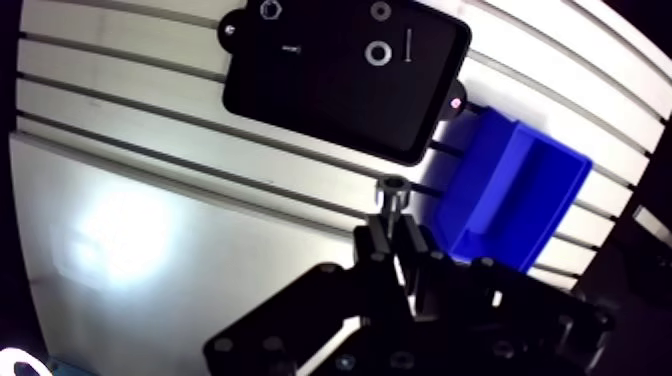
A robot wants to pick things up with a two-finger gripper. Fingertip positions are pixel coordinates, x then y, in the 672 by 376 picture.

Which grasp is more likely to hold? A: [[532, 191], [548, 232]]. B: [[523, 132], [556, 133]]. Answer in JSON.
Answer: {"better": "A", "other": "too_narrow"}

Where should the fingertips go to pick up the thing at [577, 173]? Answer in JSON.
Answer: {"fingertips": [[529, 149], [551, 116]]}

